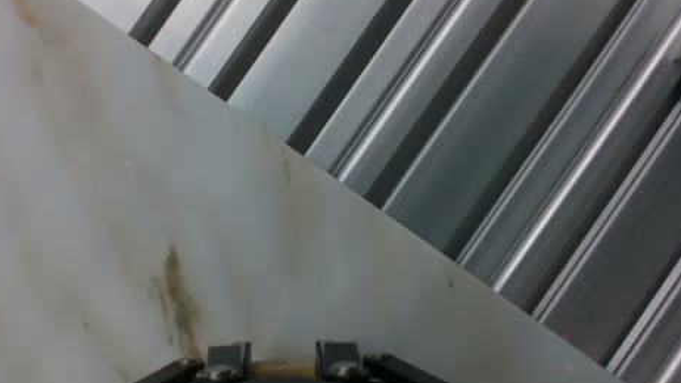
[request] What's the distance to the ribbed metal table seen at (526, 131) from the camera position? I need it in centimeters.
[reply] Close to 28.5 cm.
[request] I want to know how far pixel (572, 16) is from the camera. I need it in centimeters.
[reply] Maybe 28.5 cm.
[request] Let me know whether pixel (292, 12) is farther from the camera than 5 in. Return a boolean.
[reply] true
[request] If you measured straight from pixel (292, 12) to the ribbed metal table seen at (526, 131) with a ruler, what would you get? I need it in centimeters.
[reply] roughly 11.0 cm
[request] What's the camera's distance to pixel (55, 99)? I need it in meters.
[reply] I'd estimate 0.267 m.
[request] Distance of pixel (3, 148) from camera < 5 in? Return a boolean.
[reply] false
